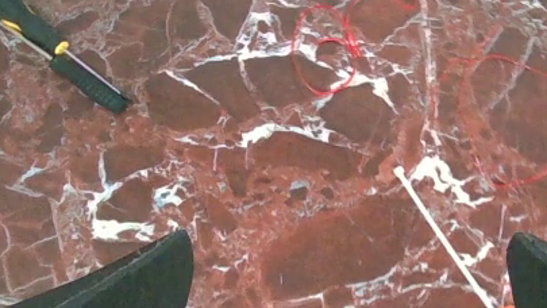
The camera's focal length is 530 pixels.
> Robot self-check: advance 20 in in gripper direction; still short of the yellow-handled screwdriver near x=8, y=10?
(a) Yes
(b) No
(b)
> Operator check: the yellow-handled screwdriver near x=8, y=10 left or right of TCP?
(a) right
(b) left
(b)
